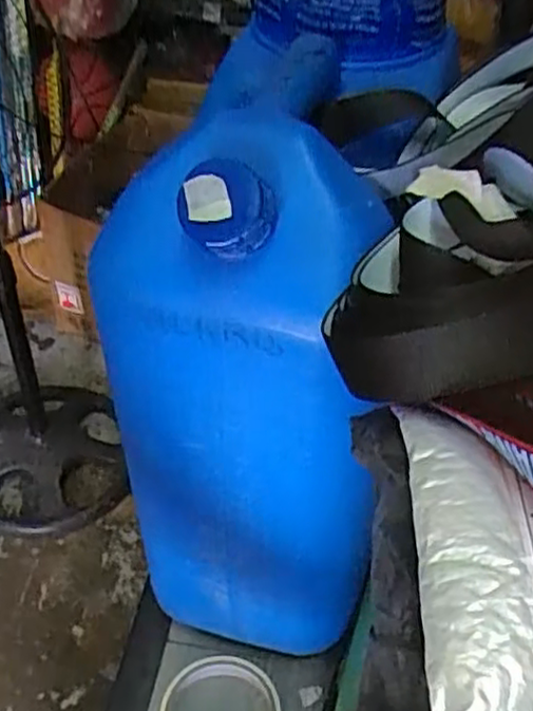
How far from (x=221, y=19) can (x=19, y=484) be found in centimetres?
149.0

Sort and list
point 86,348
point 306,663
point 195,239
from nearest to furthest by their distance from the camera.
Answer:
point 195,239 < point 306,663 < point 86,348

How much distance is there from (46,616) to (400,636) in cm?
140.7

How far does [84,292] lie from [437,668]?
1.881 m

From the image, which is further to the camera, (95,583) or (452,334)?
(95,583)

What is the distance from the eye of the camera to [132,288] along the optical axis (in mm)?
392

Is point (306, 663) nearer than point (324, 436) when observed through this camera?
No

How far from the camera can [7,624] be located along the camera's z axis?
58.58 inches

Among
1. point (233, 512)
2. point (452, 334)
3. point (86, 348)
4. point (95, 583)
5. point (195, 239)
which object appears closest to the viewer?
point (452, 334)

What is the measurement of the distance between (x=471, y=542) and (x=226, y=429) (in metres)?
0.207

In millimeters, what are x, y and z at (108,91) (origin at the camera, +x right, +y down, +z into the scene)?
(-404, -674, 2005)

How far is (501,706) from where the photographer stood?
0.194 meters

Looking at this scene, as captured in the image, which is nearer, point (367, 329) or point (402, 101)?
point (367, 329)

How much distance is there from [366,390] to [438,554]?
0.080m

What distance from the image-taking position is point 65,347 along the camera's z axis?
80.80 inches

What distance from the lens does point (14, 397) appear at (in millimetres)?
1857

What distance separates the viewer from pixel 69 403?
1.884 meters

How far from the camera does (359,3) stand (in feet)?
1.507

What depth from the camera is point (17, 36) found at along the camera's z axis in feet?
7.311

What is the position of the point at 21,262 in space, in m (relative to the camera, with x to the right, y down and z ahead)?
(-0.726, -0.274, 2.306)

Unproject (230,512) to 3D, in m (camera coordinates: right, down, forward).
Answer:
(-0.022, 0.099, 0.472)

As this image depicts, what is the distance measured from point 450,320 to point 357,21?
10.57 inches

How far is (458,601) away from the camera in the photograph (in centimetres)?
21.9
